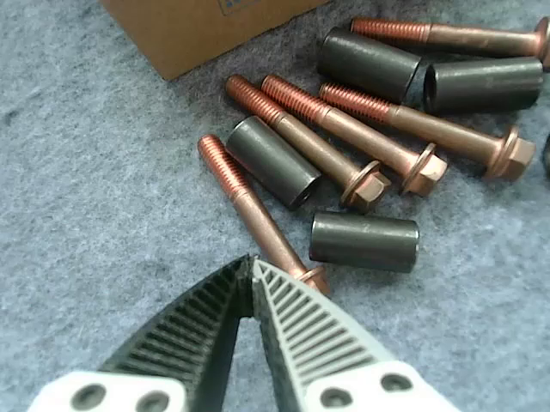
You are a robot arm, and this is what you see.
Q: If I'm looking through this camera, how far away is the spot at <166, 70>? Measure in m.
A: Looks like 0.154 m.
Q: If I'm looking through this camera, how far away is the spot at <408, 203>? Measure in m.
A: Looks like 0.140 m.
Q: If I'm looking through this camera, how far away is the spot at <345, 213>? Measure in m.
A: Looks like 0.132 m.
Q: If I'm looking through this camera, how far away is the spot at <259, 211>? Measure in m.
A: Looks like 0.138 m.
